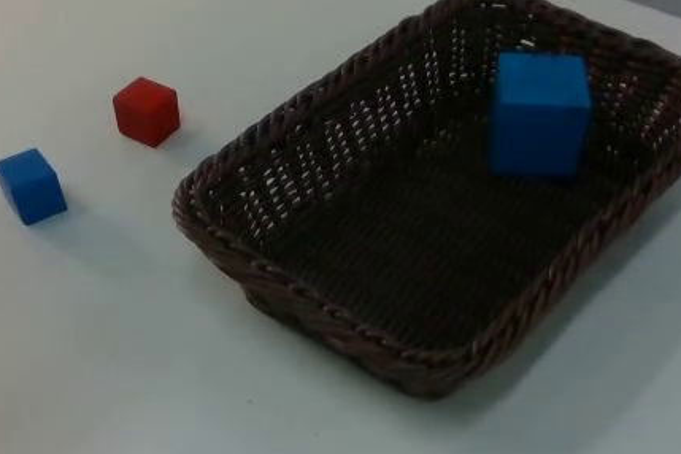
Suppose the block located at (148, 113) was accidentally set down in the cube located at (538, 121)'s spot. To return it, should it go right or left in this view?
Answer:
left
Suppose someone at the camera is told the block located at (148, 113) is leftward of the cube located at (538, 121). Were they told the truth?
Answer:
yes
